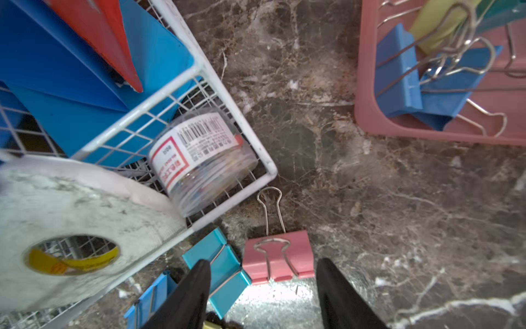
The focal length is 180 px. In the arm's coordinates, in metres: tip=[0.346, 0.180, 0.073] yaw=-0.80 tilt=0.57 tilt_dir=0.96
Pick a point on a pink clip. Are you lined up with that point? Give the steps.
Pink clip: pixel (278, 257)
Spot straight below the gripper: (269, 240)
Gap right in the image ≈ 0.007 m
Gap up in the image ≈ -0.007 m
Image right, in the arm's axes = (cos(yaw), sin(yaw)) = (cos(-0.80), sin(-0.80)) = (0.697, -0.717)
Image up, in the arm's axes = (-sin(yaw), cos(yaw)) = (0.717, 0.697)
Move = gap right · image right + gap up · image up = 0.007 · (0.697, -0.717) + (-0.007) · (0.717, 0.697) = (0.000, -0.010) m
New position = tip + move = (0.346, 0.180) + (0.000, -0.010) = (0.346, 0.170) m
Length of the move = √(0.000² + (-0.010)²) = 0.010 m
Lined up (within 0.02 m)? 0.010 < 0.02, so yes
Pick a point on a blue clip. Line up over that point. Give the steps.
Blue clip: pixel (231, 279)
Spot straight below the gripper: (269, 240)
Gap right in the image ≈ -0.030 m
Gap up in the image ≈ -0.028 m
Image right, in the arm's axes = (cos(yaw), sin(yaw)) = (cos(-0.80), sin(-0.80)) = (0.697, -0.717)
Image up, in the arm's axes = (-sin(yaw), cos(yaw)) = (0.717, 0.697)
Move = gap right · image right + gap up · image up = -0.030 · (0.697, -0.717) + (-0.028) · (0.717, 0.697) = (-0.041, 0.002) m
New position = tip + move = (0.346, 0.180) + (-0.041, 0.002) = (0.305, 0.182) m
Length of the move = √((-0.041)² + 0.002²) = 0.041 m
Lined up before the move (within 0.02 m)? 0.041 ≥ 0.02, so no
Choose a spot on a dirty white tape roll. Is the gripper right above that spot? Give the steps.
Dirty white tape roll: pixel (61, 196)
Spot straight below the gripper: (269, 240)
Gap right in the image ≈ -0.091 m
Gap up in the image ≈ 0.035 m
Image right, in the arm's axes = (cos(yaw), sin(yaw)) = (cos(-0.80), sin(-0.80)) = (0.697, -0.717)
Image up, in the arm's axes = (-sin(yaw), cos(yaw)) = (0.717, 0.697)
Move = gap right · image right + gap up · image up = -0.091 · (0.697, -0.717) + 0.035 · (0.717, 0.697) = (-0.038, 0.090) m
New position = tip + move = (0.346, 0.180) + (-0.038, 0.090) = (0.308, 0.270) m
Length of the move = √((-0.038)² + 0.090²) = 0.098 m
Lined up (within 0.02 m)? 0.098 ≥ 0.02, so no
